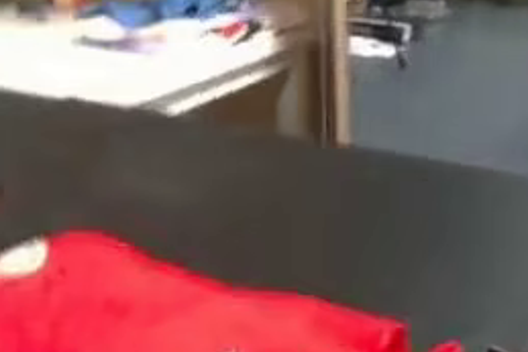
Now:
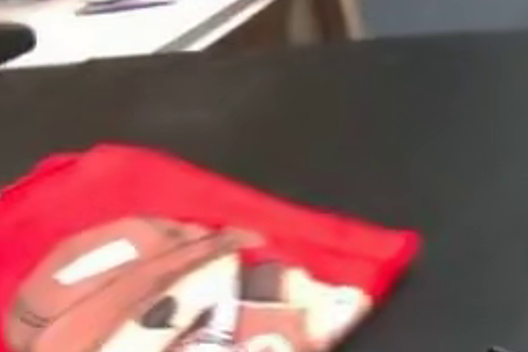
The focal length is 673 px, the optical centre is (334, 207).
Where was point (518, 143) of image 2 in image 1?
[492, 304]
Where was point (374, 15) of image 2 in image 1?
[361, 107]
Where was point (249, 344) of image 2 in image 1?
out of view
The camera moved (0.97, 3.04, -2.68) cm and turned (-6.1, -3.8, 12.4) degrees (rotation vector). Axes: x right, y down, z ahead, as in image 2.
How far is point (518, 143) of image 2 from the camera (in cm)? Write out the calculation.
Same point in image 1: (492, 304)
Lens distortion: small
Without the rotation = (492, 304) rotated by (6.1, 3.8, -12.4) degrees = (548, 192)
Parallax in y = 192 - 143 = 49 px
Pixels from centre = 192 - 207 = -15 px
Depth = (focal length * move down - pixels from centre * move ahead) / parallax = (673 * 3.04 - (-15) * (-2.68)) / 49 = (2045.92 - 40.2) / 49 = 2005.72 / 49 = 40.9 cm
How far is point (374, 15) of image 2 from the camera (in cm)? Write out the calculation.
Same point in image 1: (361, 107)
Lens distortion: small
Without the rotation = (361, 107) rotated by (6.1, 3.8, -12.4) degrees = (376, 24)
Parallax in y = 24 - 15 = 9 px, too small to triangulate
Estimated depth: about 351.4 cm
